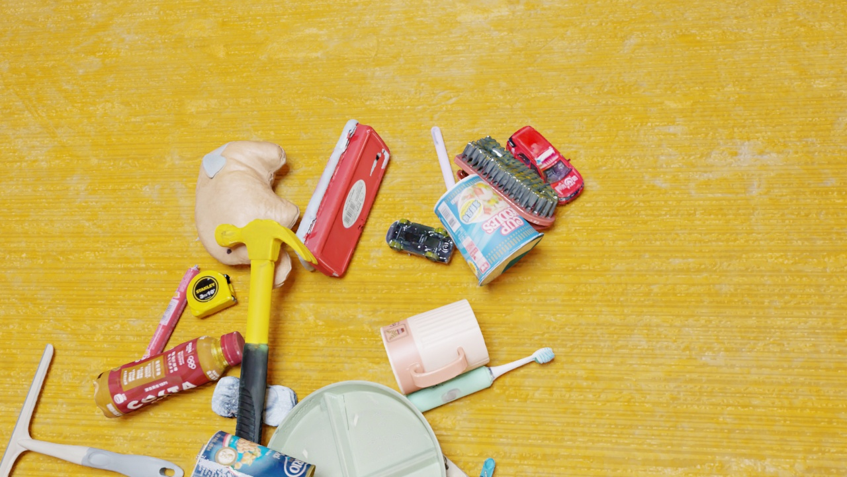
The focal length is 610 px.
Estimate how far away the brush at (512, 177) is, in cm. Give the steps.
Edges: (456, 155), (554, 221)
Physical size across the line of sight ~ 15.0 cm
Size in the image = sqrt((554 - 456)**2 + (221 - 155)**2) = 118 px
Depth = focal length * physical size / size in the image = 610 * 15.0 / 118 = 77.5 cm
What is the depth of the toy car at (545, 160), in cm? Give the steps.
Edges: (516, 131), (577, 196)
Physical size across the line of sight ~ 11.6 cm
Size in the image = sqrt((577 - 516)**2 + (196 - 131)**2) = 89 px
Depth = focal length * physical size / size in the image = 610 * 11.6 / 89 = 79.5 cm
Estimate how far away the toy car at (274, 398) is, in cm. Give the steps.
Edges: (213, 391), (293, 407)
Physical size across the line of sight ~ 9.8 cm
Size in the image = sqrt((293 - 213)**2 + (407 - 391)**2) = 82 px
Depth = focal length * physical size / size in the image = 610 * 9.8 / 82 = 72.9 cm
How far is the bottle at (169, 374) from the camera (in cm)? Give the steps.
Edges: (94, 399), (244, 344)
Physical size across the line of sight ~ 19.6 cm
Size in the image = sqrt((244 - 94)**2 + (399 - 344)**2) = 160 px
Depth = focal length * physical size / size in the image = 610 * 19.6 / 160 = 74.7 cm
